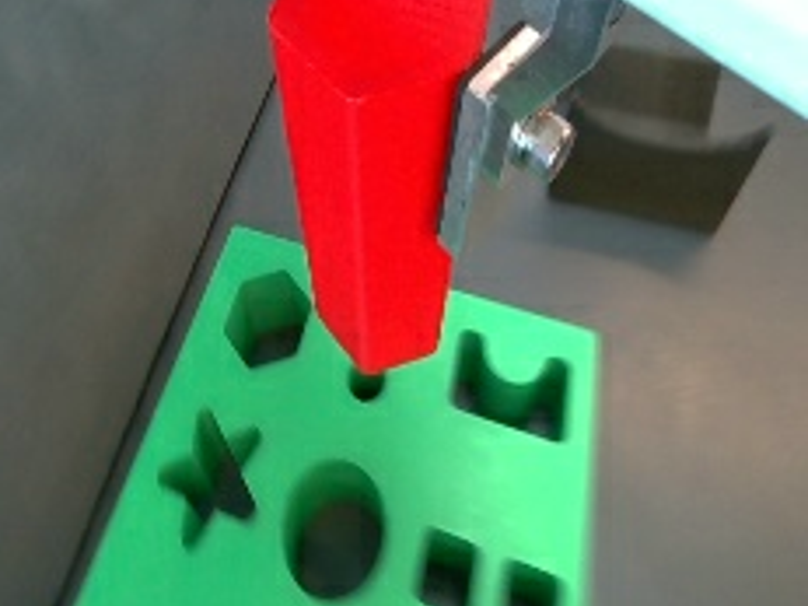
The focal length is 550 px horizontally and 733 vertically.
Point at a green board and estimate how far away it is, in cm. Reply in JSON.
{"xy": [292, 520], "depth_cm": 28.2}
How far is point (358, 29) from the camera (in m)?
0.11
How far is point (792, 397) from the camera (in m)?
0.33
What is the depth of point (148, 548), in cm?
26.7
